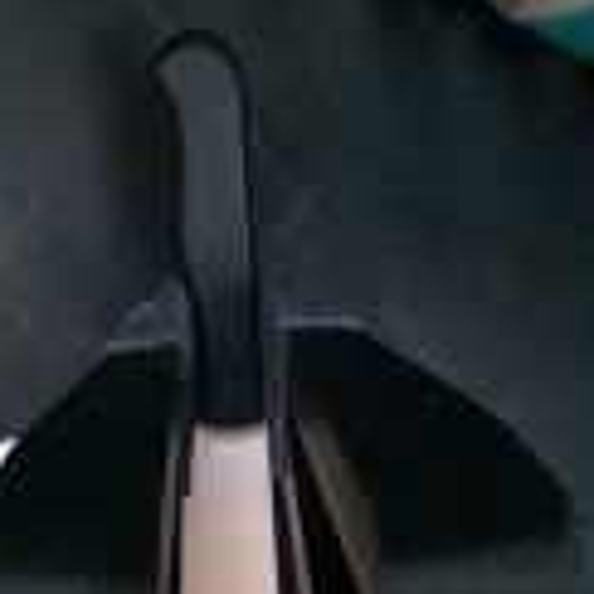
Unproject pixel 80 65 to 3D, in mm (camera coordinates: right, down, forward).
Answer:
(-47, -38, 162)

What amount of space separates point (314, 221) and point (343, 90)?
0.078 feet

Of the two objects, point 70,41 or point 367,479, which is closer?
point 367,479

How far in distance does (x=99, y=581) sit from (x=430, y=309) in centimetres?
12.0

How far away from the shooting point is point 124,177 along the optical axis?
0.164m

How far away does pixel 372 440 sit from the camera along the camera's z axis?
90 millimetres

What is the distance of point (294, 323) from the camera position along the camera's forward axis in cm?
11.9

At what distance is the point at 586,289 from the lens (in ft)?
0.618

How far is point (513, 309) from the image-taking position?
18.4 cm

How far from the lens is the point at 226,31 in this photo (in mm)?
170

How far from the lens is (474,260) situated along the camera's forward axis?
0.598 feet

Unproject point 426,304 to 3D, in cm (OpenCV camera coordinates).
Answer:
(2.9, 0.1, 17.9)

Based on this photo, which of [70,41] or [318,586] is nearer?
[318,586]

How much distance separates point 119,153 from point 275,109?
0.036 m

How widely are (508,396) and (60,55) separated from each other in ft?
0.381

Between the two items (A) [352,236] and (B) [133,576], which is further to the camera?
(A) [352,236]

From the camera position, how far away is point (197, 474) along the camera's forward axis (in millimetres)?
121

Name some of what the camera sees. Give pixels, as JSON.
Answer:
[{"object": "knife", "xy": [211, 211]}]
